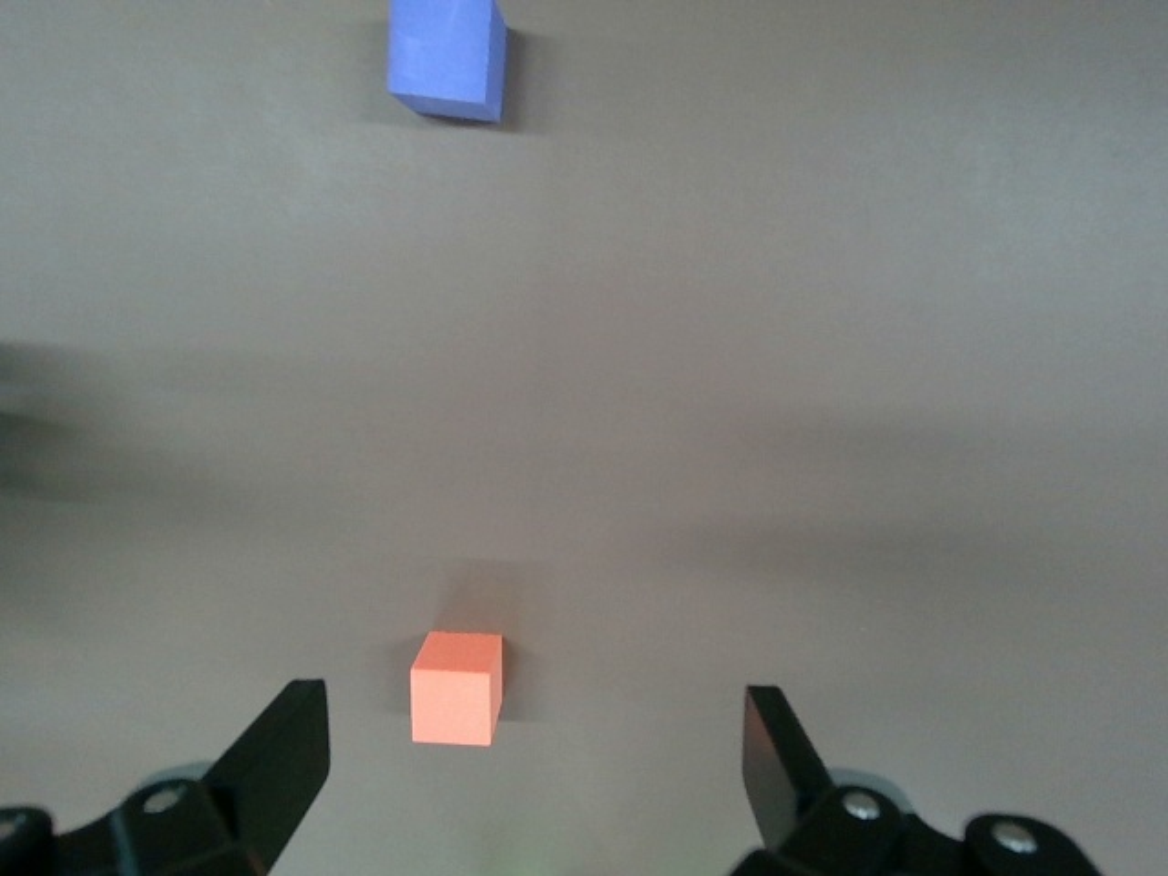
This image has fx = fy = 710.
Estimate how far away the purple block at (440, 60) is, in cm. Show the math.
Actual size ≈ 7.1 cm
Edges: (389, 59), (504, 62)
Size in pixels = √((504 − 389)² + (62 − 59)²) = 115 px
Distance from the camera = focal length × actual size ÷ size in pixels = 710 × 7.1 ÷ 115 = 43.8 cm
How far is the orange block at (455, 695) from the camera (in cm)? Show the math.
Actual size ≈ 8.6 cm
Edges: (454, 745), (457, 632)
Size in pixels = √((457 − 454)² + (745 − 632)²) = 113 px
Distance from the camera = focal length × actual size ÷ size in pixels = 710 × 8.6 ÷ 113 = 54.0 cm
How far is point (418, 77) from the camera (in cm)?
41.8
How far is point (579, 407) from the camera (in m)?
0.531
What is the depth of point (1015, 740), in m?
0.595
